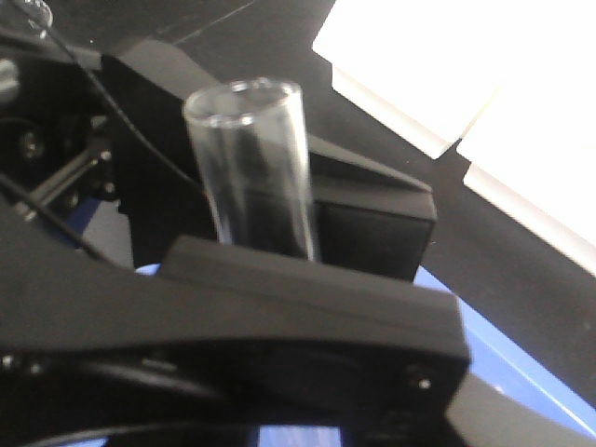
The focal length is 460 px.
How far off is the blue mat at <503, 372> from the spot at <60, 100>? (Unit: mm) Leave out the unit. 294
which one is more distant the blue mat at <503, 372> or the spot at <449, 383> blue mat at <503, 372>
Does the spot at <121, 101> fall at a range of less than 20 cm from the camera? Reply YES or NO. YES
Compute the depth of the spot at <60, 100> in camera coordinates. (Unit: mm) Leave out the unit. 118
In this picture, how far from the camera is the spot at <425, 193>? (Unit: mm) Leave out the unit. 115
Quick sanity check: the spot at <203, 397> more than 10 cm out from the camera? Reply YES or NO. NO
